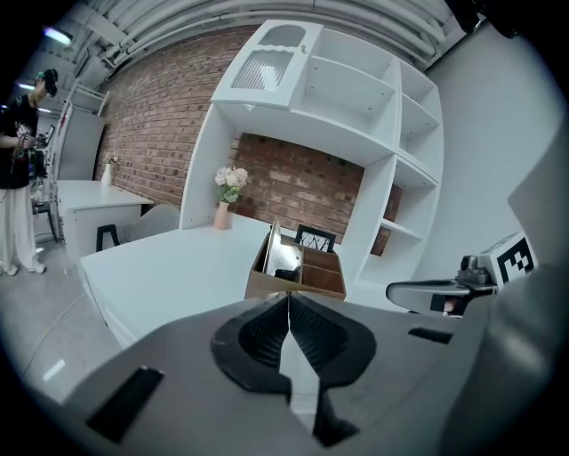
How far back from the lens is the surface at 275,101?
13.5 inches
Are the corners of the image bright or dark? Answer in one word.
Dark
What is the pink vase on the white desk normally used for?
It is normally used to hold flowers.
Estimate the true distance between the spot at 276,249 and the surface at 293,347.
7.6 inches
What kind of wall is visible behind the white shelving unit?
It is a reddish-brown brick wall.
